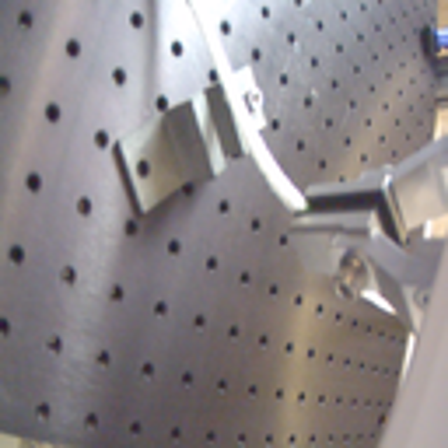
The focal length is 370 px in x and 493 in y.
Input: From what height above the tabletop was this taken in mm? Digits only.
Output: 168
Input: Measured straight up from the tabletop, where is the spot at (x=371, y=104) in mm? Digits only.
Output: 0
